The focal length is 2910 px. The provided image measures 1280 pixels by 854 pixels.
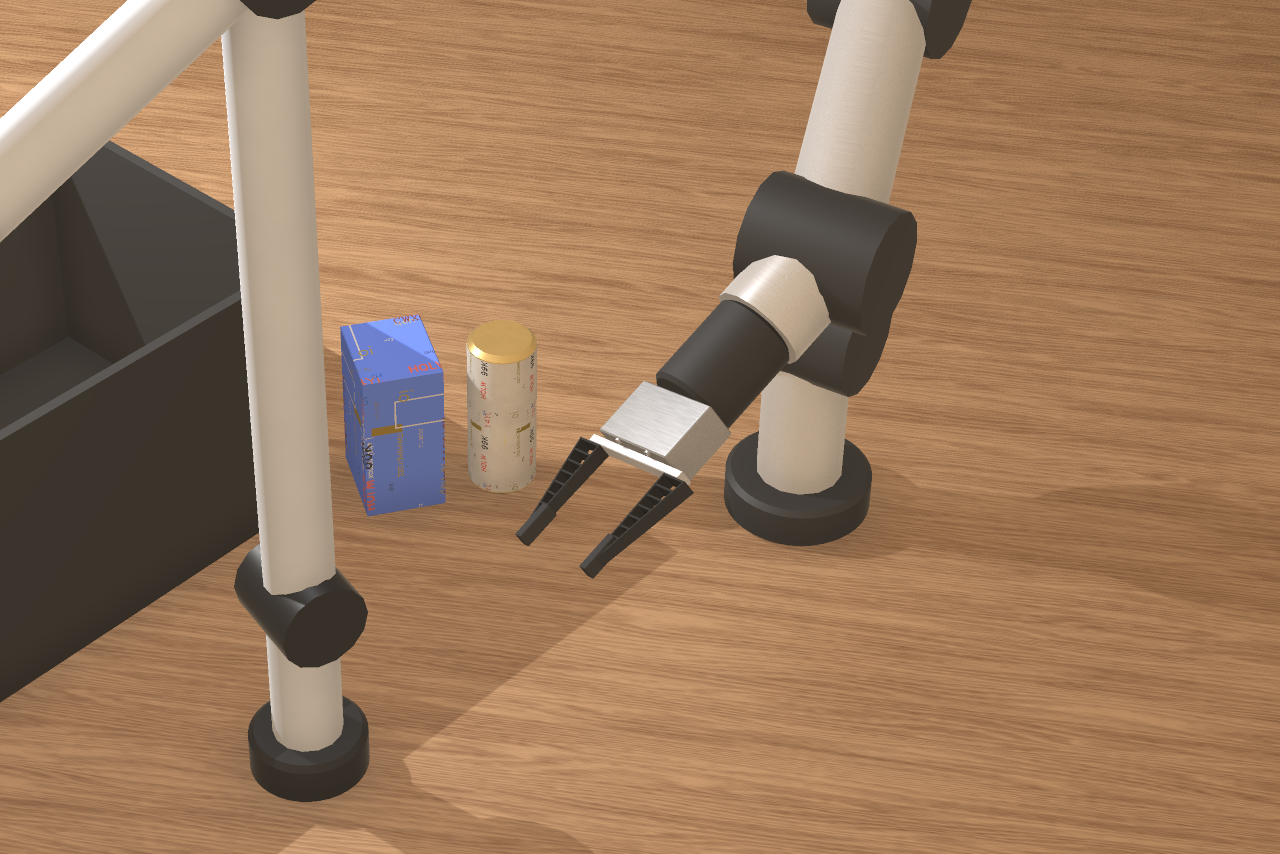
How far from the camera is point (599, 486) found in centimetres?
226.3

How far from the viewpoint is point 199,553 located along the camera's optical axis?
2.161m

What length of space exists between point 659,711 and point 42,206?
657mm

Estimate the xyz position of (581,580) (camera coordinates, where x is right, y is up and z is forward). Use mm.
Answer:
(-44, -115, 2176)

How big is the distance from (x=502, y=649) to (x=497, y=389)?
202mm

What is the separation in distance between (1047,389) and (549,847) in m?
0.652

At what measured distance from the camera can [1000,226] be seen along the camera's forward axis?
256.0 cm

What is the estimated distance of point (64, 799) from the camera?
6.510 ft

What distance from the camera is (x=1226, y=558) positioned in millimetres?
2218

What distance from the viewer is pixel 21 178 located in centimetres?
158.4

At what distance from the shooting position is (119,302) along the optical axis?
2311 mm

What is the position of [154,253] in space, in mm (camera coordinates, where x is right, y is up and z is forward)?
(-374, 134, 2242)

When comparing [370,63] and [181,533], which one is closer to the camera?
[181,533]

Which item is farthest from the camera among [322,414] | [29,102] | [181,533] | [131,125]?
[131,125]

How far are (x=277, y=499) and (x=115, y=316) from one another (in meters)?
0.538

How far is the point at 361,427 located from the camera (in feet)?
7.164

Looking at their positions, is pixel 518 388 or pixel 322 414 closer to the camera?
pixel 322 414

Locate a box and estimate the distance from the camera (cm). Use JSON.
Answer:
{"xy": [393, 414], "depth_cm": 217.2}
